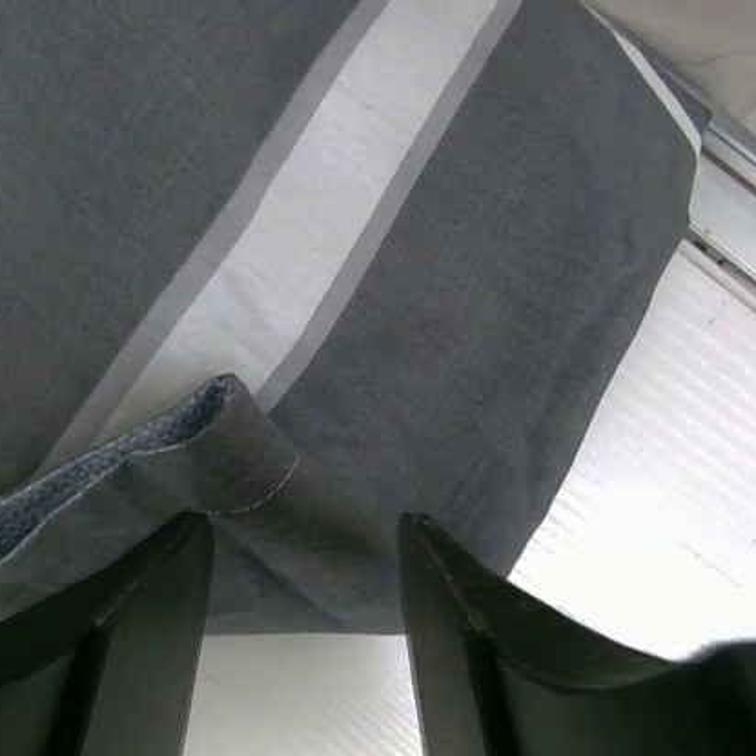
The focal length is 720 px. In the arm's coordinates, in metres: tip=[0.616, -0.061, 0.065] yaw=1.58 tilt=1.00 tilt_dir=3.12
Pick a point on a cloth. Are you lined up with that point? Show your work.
Cloth: at (33, 219)
Where the gripper would land if lowered straight down: (299, 525)
Offset right in the image ≈ -0.069 m
Offset up in the image ≈ 0.081 m
Image right, in the arm's axes = (cos(yaw), sin(yaw)) = (cos(1.58), sin(1.58)) = (-0.009, 1.000)
Image up, in the arm's axes = (-sin(yaw), cos(yaw)) = (-1.000, -0.009)
Move = offset right × image right + offset up × image up = -0.069 × (-0.009, 1.000) + 0.081 × (-1.000, -0.009) = (-0.080, -0.070) m
Goal = tip + move = (0.616, -0.061) + (-0.080, -0.070) = (0.536, -0.131) m
Length of the move = √((-0.080)² + (-0.070)²) = 0.106 m
Lined up (within 0.02 m)? 0.106 ≥ 0.02, so no
